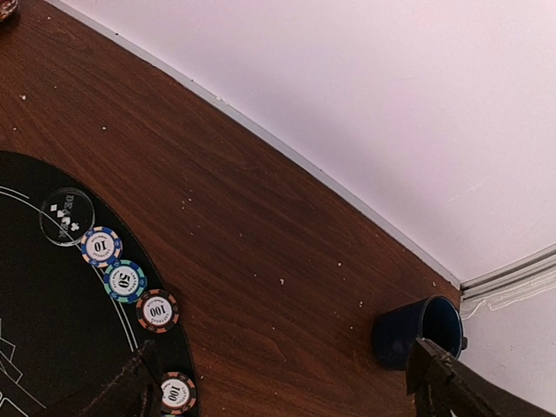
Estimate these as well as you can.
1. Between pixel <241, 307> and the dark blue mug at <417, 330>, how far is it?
186 mm
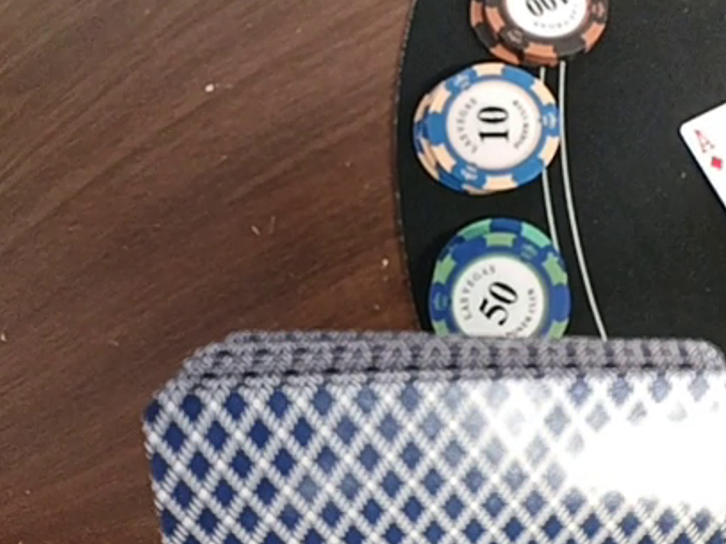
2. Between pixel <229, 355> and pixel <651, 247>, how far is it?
147 mm
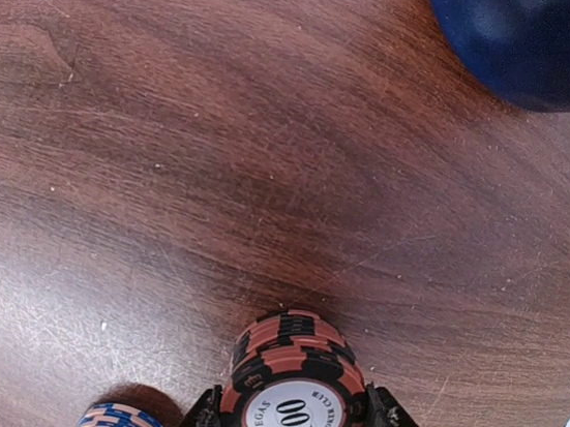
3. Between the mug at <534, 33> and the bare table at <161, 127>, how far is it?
104 mm
